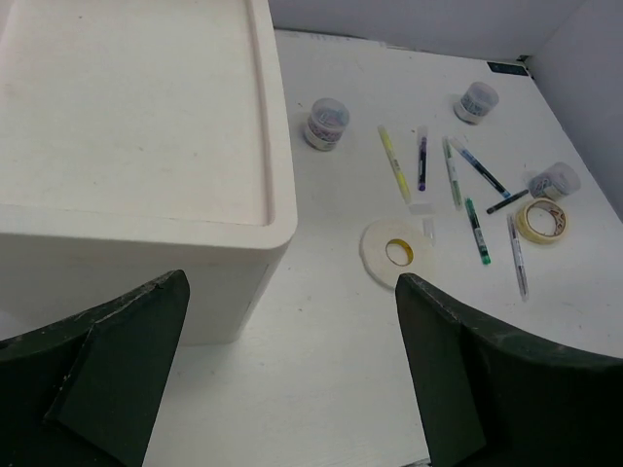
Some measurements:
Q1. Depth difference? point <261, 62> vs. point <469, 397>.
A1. Approximately 0.203 m.

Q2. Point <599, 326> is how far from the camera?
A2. Approximately 0.585 m.

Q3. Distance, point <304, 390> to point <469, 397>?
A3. Around 0.374 m, point to point.

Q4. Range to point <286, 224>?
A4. Somewhere near 0.229 m.

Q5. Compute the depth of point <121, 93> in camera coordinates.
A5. Around 0.248 m.

